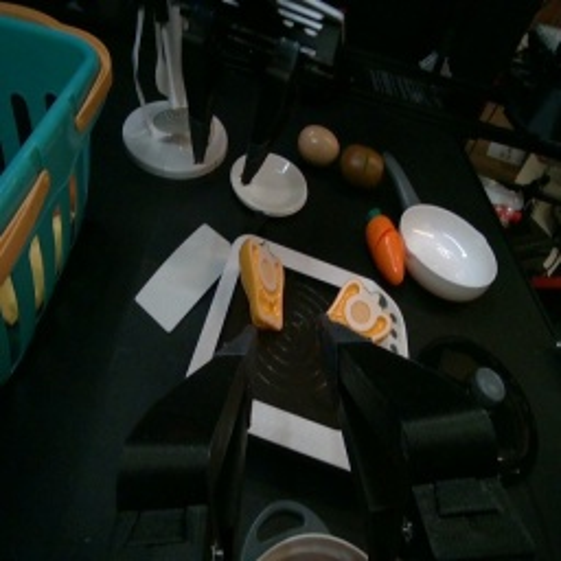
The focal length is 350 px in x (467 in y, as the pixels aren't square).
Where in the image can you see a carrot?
(384, 242)

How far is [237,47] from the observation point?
9.53 inches

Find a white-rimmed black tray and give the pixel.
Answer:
(318,281)

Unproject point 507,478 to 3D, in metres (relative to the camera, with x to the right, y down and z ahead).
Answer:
(0.201, 0.131, 0.303)

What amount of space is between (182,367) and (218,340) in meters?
0.04

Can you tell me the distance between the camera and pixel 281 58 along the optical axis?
22.6cm

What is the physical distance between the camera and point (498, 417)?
1.067ft

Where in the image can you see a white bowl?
(450, 248)

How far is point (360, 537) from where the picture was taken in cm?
25.7

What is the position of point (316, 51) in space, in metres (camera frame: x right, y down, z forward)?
(0.024, -0.118, 0.232)

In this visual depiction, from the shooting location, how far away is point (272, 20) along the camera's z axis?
23.2cm

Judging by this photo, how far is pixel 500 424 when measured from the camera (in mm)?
322

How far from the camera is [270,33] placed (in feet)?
0.77

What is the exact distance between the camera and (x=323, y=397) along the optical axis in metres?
0.29
